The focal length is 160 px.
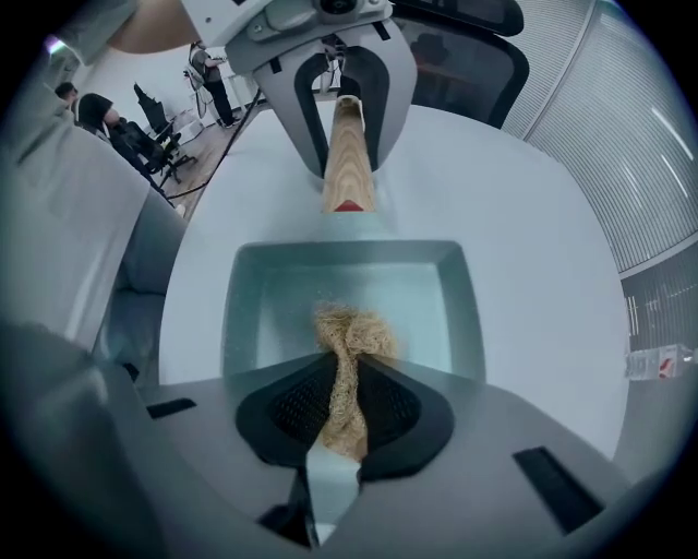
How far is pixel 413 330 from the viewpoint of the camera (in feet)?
0.387

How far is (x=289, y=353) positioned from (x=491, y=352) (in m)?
0.168

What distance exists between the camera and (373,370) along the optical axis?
0.275ft

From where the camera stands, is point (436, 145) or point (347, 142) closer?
point (347, 142)

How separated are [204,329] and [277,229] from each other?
12.3 cm

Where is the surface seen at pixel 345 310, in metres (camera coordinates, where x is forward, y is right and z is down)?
(0.122, -0.004, 0.025)

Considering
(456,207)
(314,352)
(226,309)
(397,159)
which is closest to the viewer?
(226,309)

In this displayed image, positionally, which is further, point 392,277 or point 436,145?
point 436,145

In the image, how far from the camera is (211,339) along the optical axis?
0.402ft

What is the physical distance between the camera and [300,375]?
0.235 feet

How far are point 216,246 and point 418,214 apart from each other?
8.73 inches

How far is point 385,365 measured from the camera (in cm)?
8.7

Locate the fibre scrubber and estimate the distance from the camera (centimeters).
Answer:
(352, 326), 11.2 centimeters

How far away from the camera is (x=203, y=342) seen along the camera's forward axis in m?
0.121

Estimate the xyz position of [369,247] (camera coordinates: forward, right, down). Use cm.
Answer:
(11.2, 1.3, -2.0)

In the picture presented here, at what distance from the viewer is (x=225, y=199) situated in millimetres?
177

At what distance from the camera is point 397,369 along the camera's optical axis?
7.8 cm

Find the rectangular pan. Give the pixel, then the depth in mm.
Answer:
(410, 287), 128 mm

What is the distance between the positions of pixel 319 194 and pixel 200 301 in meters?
0.170
